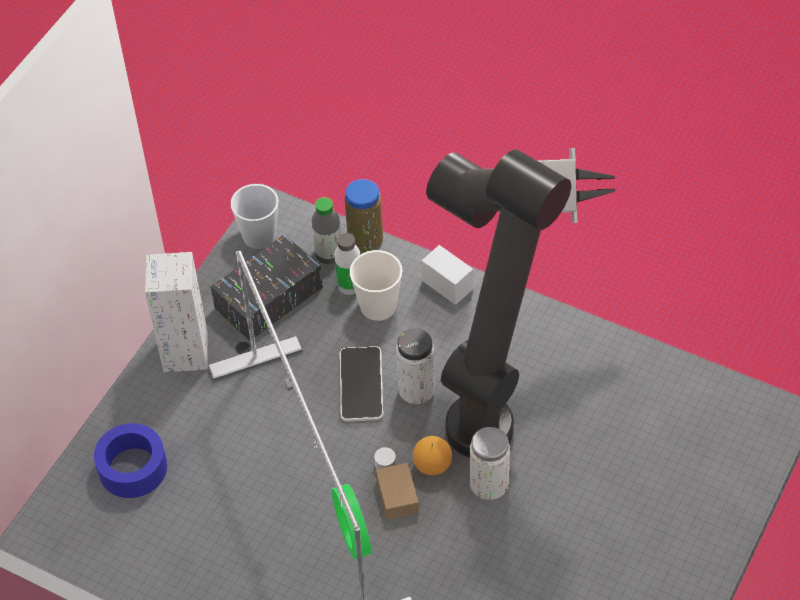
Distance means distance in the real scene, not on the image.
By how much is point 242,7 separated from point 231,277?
1646 mm

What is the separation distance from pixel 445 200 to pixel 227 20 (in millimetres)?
1944

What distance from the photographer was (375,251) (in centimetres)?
318.1

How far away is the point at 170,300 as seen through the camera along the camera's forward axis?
3.005m

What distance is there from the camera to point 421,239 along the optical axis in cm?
422.9

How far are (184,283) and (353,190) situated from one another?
38.5 cm

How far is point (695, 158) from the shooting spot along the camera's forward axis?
434.8 centimetres

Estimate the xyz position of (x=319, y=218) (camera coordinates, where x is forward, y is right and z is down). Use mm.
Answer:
(3210, -139, -140)

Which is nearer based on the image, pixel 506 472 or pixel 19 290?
pixel 506 472

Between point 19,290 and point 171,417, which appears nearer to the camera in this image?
point 171,417

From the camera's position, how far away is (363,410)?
3099 millimetres

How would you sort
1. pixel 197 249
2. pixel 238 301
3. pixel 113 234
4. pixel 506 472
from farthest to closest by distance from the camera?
pixel 197 249 > pixel 113 234 > pixel 238 301 > pixel 506 472

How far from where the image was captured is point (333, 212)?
3.214m

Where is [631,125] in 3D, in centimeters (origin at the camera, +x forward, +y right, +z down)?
(441.5, 54.8, -41.3)

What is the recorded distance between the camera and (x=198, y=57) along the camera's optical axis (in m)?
4.591

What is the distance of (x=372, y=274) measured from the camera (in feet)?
10.558

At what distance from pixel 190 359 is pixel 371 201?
411 mm
